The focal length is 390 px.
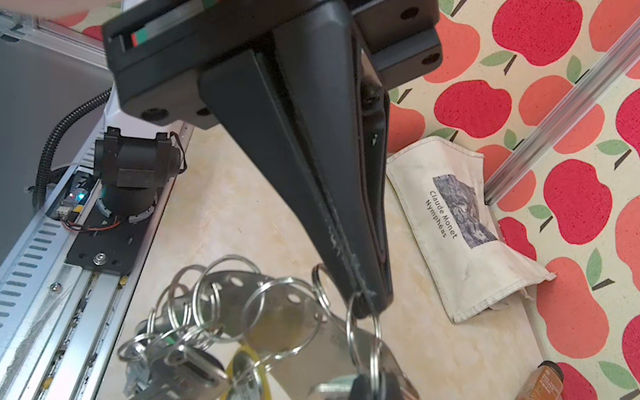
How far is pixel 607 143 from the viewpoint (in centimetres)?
72.5

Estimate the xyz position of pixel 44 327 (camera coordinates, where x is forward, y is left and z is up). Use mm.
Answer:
(473, 287, -124)

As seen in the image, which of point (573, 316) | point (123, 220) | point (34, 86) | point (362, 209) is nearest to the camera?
point (362, 209)

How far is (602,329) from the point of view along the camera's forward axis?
2.167 feet

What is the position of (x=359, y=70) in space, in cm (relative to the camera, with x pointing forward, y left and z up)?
(10.8, -1.2, 3.4)

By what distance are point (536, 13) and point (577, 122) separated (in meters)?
0.270

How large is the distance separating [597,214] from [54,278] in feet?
2.880

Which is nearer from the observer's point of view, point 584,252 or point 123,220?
point 123,220

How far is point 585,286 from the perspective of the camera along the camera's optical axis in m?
0.710

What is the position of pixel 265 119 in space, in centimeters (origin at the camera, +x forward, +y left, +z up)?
(11.1, 1.4, 2.1)

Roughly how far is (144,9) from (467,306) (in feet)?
2.270

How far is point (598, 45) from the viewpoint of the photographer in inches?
28.19

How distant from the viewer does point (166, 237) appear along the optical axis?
0.588 metres

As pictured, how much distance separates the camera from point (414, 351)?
62.4 cm

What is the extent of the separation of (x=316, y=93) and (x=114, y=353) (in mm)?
473

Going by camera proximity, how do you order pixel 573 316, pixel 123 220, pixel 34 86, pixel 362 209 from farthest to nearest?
1. pixel 573 316
2. pixel 34 86
3. pixel 123 220
4. pixel 362 209

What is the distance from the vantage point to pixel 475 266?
697 mm

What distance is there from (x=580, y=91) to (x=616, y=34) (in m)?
0.124

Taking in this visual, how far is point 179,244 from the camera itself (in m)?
0.588

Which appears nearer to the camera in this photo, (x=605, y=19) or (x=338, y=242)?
(x=338, y=242)

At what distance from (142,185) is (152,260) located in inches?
4.31

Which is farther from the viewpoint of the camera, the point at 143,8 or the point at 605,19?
the point at 605,19

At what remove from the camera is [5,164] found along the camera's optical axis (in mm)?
566
